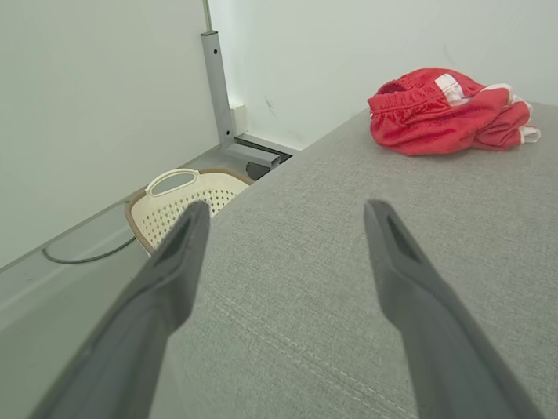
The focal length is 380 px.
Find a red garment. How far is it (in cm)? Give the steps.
Location: (447, 112)
Edges: (371, 116), (528, 104)
Size in the image = √((528 - 371)² + (116 - 104)²) = 157 px
True size ≈ 14.9 cm
Distance = focal length × true size / size in the image = 380 × 14.9 / 157 = 36.1 cm
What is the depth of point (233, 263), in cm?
31.9
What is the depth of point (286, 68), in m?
0.926
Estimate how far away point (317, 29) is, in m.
0.828
